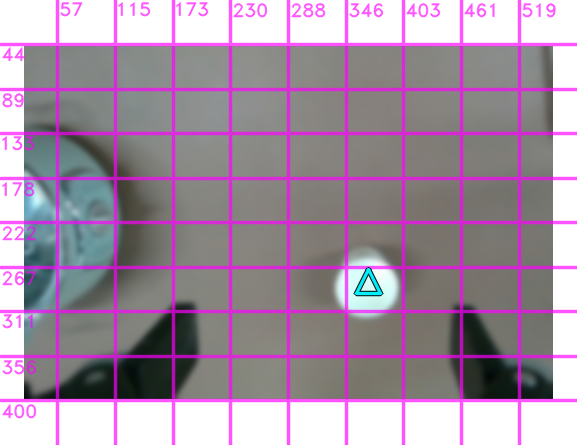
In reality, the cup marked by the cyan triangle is 0.079 m wide.
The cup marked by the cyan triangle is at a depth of 0.520 m.
